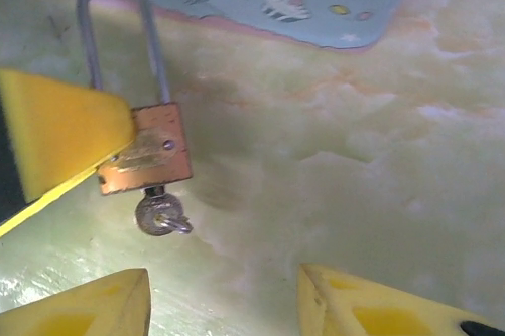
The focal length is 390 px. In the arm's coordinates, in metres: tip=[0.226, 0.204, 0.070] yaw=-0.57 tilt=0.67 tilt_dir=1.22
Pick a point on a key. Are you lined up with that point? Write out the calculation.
Key: pixel (160, 215)
Spot straight below the gripper: (249, 259)
Offset right in the image ≈ -0.025 m
Offset up in the image ≈ 0.017 m
Image right, in the arm's axes = (cos(yaw), sin(yaw)) = (cos(-0.57), sin(-0.57)) = (0.842, -0.540)
Image up, in the arm's axes = (-sin(yaw), cos(yaw)) = (0.540, 0.842)
Move = offset right * image right + offset up * image up = -0.025 * (0.842, -0.540) + 0.017 * (0.540, 0.842) = (-0.012, 0.028) m
Target = tip + move = (0.226, 0.204) + (-0.012, 0.028) = (0.214, 0.232) m
Distance to move = sqrt((-0.012)^2 + 0.028^2) = 0.030 m
Lined up (within 0.02 m)? 0.030 >= 0.02, so no
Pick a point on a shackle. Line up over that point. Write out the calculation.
Shackle: pixel (116, 29)
Spot straight below the gripper: (249, 259)
Offset right in the image ≈ -0.056 m
Offset up in the image ≈ 0.100 m
Image right, in the arm's axes = (cos(yaw), sin(yaw)) = (cos(-0.57), sin(-0.57)) = (0.842, -0.540)
Image up, in the arm's axes = (-sin(yaw), cos(yaw)) = (0.540, 0.842)
Move = offset right * image right + offset up * image up = -0.056 * (0.842, -0.540) + 0.100 * (0.540, 0.842) = (0.007, 0.114) m
Target = tip + move = (0.226, 0.204) + (0.007, 0.114) = (0.233, 0.318) m
Distance to move = sqrt(0.007^2 + 0.114^2) = 0.114 m
Lined up to begin with (within 0.02 m)? 0.114 >= 0.02, so no
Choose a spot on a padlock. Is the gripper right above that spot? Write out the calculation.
Padlock: pixel (147, 150)
Spot straight below the gripper: (249, 259)
Offset right in the image ≈ -0.027 m
Offset up in the image ≈ 0.038 m
Image right, in the arm's axes = (cos(yaw), sin(yaw)) = (cos(-0.57), sin(-0.57)) = (0.842, -0.540)
Image up, in the arm's axes = (-sin(yaw), cos(yaw)) = (0.540, 0.842)
Move = offset right * image right + offset up * image up = -0.027 * (0.842, -0.540) + 0.038 * (0.540, 0.842) = (-0.002, 0.047) m
Target = tip + move = (0.226, 0.204) + (-0.002, 0.047) = (0.224, 0.251) m
Distance to move = sqrt((-0.002)^2 + 0.047^2) = 0.047 m
Lined up (within 0.02 m)? 0.047 >= 0.02, so no
